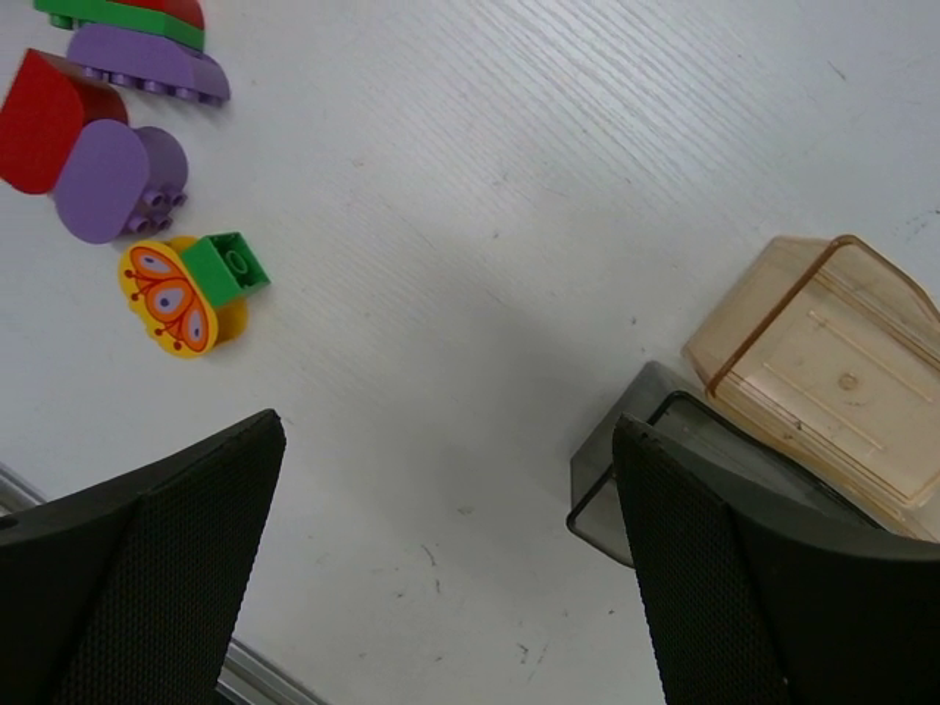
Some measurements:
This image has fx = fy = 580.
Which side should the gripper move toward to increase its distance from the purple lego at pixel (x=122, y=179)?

Right

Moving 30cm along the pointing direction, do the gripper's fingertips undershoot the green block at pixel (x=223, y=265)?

No

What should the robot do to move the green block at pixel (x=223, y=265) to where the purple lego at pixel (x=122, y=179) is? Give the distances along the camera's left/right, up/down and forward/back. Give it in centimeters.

Left 4.7cm, up 4.0cm, back 0.6cm

